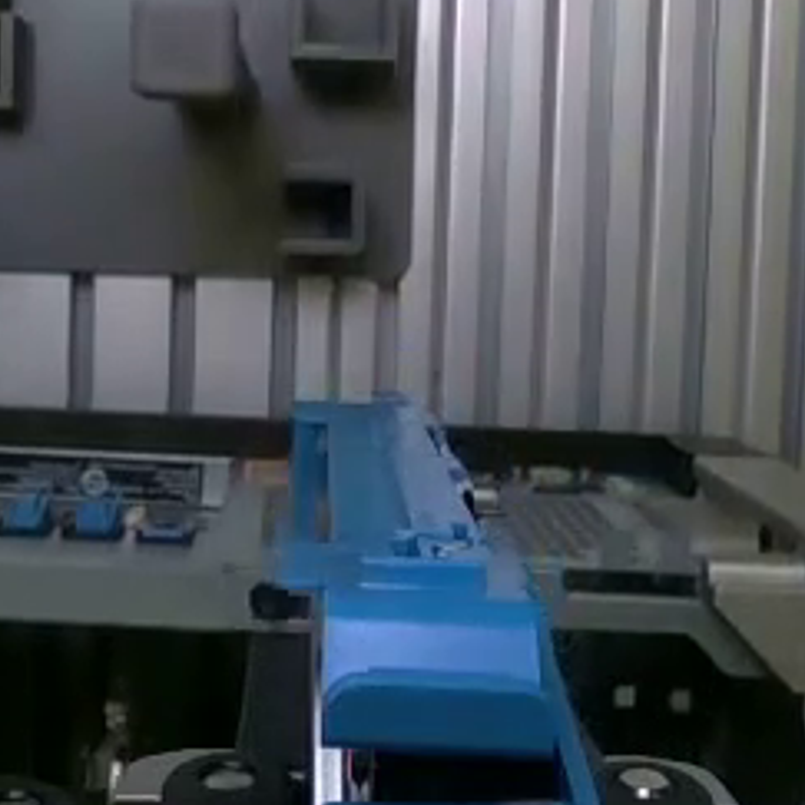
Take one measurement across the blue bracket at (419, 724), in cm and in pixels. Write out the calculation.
Real size ≈ 2.2 cm
Edges: (320, 737), (567, 705)
Size in the image = sqrt((567 - 320)^2 + (737 - 705)^2) = 249 px
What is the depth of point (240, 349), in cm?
50.5
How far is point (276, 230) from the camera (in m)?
0.498
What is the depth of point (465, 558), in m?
0.141
